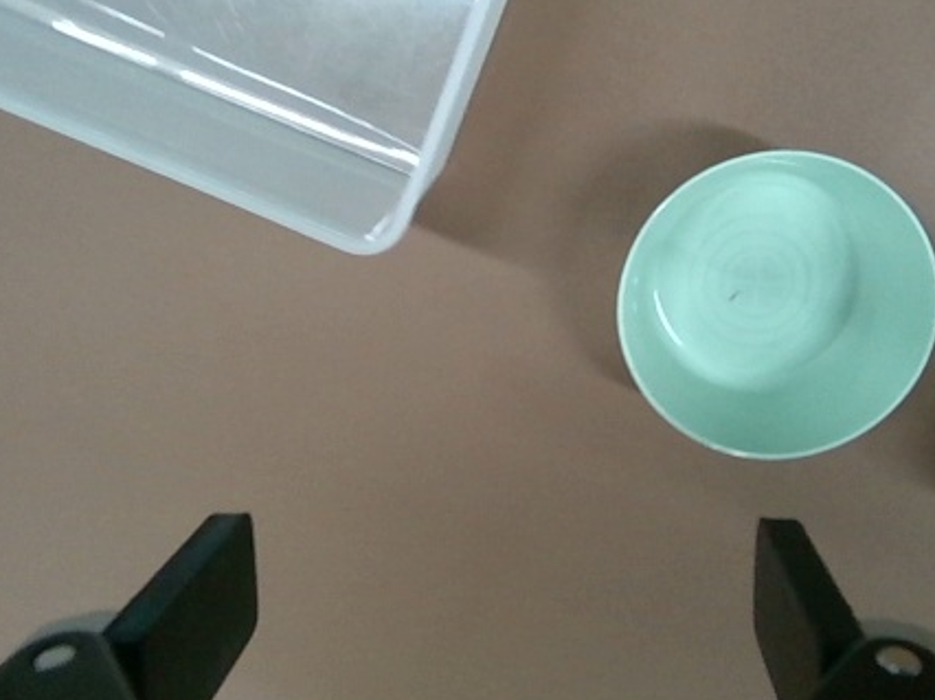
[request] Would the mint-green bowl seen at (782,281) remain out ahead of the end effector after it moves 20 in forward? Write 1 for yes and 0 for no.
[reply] 0
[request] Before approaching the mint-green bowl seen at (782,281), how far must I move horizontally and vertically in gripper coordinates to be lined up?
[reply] right by 10.5 cm and up by 3.0 cm
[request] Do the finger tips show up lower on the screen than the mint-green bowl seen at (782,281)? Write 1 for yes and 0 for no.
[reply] 1
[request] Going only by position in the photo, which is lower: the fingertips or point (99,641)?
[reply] point (99,641)
